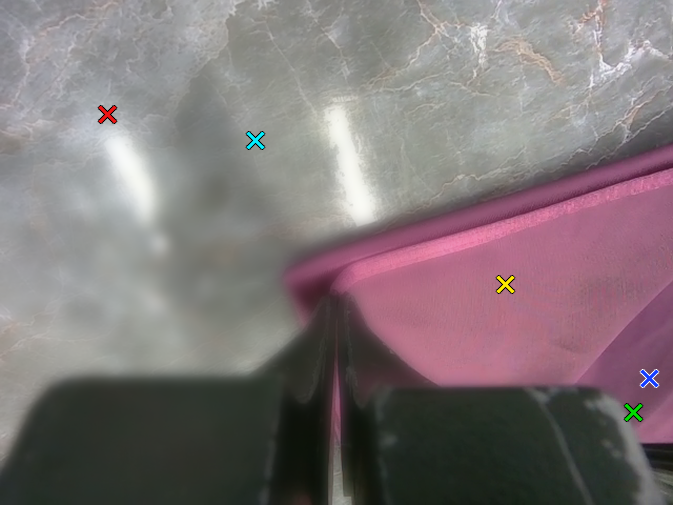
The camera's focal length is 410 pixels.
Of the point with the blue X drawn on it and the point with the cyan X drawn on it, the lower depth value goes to the point with the cyan X drawn on it.
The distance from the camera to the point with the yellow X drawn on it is 6.9 in.
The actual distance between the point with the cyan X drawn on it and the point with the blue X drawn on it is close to 10.3 in.
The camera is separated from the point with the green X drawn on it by 10.0 in.
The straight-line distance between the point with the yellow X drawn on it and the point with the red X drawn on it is 6.2 in.
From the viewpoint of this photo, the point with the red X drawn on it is 4.5 in away.
